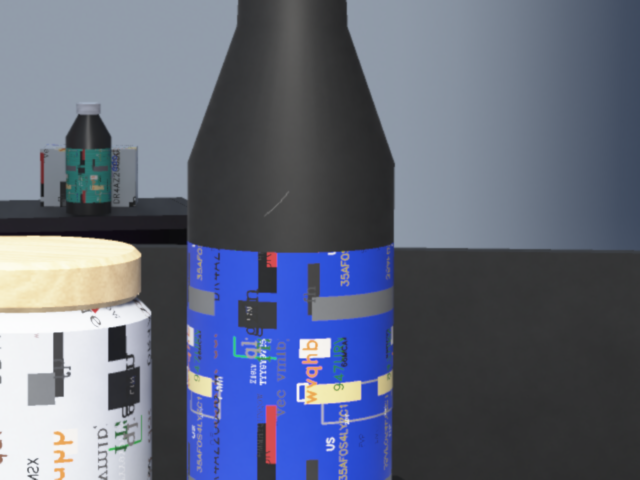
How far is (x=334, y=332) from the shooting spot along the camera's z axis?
62.4cm

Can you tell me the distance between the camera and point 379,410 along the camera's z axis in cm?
63.9

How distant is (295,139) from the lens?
2.029 ft

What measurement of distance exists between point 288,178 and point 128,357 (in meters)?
0.088

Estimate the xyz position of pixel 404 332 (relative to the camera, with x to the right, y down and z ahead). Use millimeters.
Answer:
(67, 73, 1759)

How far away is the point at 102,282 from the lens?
2.166 feet

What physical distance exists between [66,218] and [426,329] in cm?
102.8

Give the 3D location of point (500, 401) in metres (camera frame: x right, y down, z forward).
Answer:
(0.143, 0.128, 1.763)

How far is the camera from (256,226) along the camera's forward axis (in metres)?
0.620

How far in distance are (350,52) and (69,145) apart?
2.119 m

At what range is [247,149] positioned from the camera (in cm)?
62.0

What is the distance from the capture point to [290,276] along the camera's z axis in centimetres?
62.0

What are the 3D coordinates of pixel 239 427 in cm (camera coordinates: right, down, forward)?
(-2.3, 5.3, 62.8)

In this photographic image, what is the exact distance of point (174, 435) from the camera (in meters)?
1.776

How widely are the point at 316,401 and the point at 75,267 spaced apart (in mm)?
85

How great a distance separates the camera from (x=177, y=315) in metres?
1.764

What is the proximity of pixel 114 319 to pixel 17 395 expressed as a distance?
0.122 feet

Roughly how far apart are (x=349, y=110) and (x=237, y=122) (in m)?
0.032
